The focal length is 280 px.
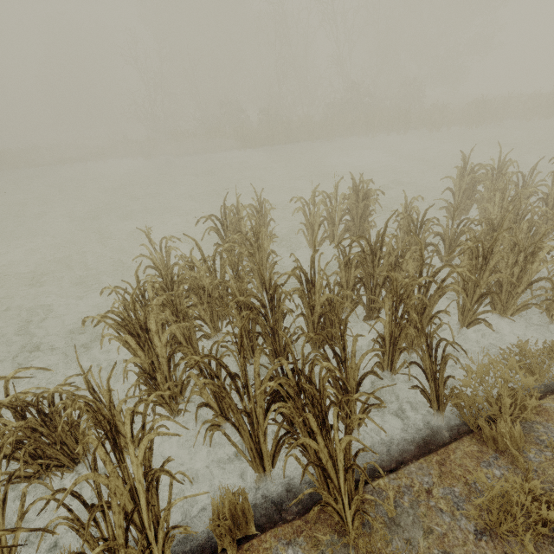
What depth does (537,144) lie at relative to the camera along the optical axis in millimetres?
14422

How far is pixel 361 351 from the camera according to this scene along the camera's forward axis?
4.42 m

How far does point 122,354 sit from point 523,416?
5874 millimetres

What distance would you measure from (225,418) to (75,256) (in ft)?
29.8

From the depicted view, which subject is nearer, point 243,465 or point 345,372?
point 345,372

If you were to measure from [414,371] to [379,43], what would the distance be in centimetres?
3372

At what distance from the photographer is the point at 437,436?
3061 millimetres

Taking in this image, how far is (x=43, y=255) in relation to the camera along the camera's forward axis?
9.43m

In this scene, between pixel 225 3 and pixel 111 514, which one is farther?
pixel 225 3

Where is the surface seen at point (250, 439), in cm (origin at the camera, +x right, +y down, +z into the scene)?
(-26, 162, 277)

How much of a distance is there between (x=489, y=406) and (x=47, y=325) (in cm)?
800

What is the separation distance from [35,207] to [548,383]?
20612mm

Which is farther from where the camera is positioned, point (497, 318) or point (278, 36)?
point (278, 36)

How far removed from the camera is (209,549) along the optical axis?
8.09 ft

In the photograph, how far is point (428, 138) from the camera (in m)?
19.1

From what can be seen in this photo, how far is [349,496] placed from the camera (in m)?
2.30

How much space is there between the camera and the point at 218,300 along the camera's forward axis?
15.3 ft

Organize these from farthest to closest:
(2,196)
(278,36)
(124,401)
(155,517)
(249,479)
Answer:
(278,36) → (2,196) → (249,479) → (124,401) → (155,517)

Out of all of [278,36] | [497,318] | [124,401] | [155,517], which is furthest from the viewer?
[278,36]

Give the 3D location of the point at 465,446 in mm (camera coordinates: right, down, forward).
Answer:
(1951, 1754, 2871)

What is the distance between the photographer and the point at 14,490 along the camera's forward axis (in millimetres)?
3312

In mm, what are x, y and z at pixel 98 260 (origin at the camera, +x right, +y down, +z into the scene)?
(-5546, -497, 8594)
